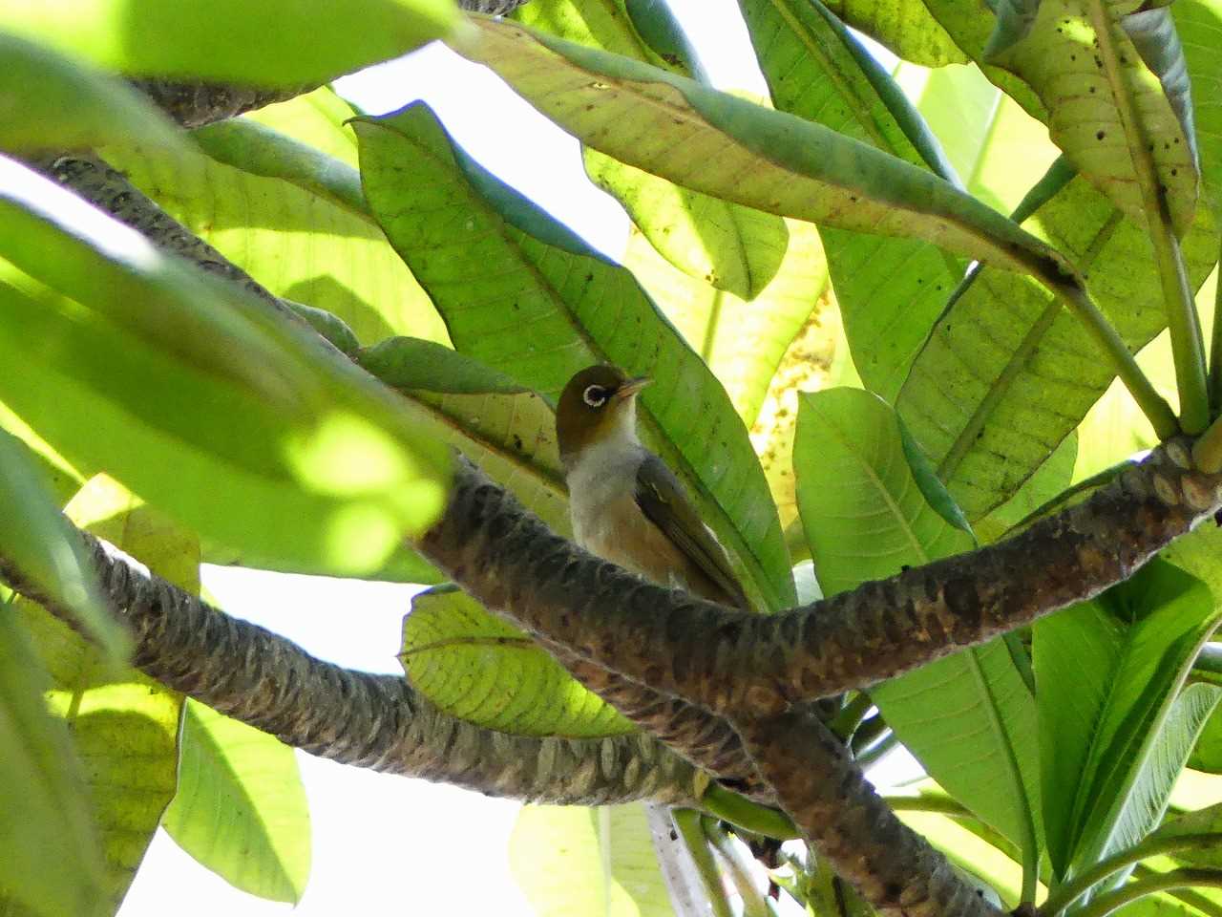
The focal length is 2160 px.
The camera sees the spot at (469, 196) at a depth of 0.512 m.
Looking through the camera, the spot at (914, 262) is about 0.552 m away.
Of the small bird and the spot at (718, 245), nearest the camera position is the spot at (718, 245).
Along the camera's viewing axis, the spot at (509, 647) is 0.519 m out.
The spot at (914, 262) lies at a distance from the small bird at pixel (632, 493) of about 0.150 m.
